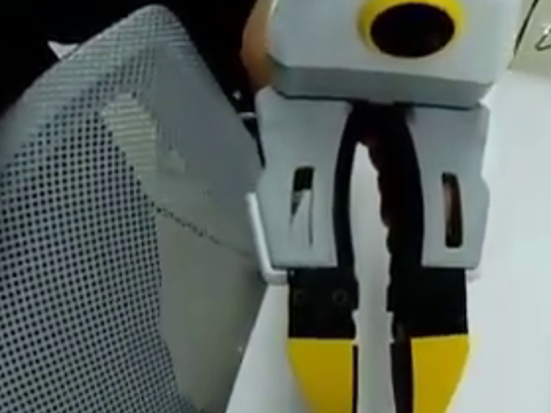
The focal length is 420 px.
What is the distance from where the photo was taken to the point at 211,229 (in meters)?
0.28

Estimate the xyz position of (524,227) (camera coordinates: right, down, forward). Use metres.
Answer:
(0.181, 0.011, 0.267)

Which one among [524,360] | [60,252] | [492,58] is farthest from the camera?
[524,360]

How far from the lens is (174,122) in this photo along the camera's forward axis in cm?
24.2

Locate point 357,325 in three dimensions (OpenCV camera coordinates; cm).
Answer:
(4.9, 7.3, 24.5)

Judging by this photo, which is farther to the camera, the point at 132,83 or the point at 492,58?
the point at 132,83

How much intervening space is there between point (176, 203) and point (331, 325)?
0.524ft

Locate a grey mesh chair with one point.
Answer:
[56,368]

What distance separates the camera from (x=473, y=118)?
5.47 inches

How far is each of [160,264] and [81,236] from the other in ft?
0.20

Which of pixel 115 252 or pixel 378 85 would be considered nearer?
pixel 378 85

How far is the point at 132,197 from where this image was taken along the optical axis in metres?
0.23

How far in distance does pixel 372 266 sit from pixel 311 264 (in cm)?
15.1

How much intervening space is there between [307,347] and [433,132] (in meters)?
0.09

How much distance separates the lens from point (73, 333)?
18.8 centimetres

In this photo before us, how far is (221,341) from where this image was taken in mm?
284

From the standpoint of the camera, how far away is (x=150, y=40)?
0.679 ft

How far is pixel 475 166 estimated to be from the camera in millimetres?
135
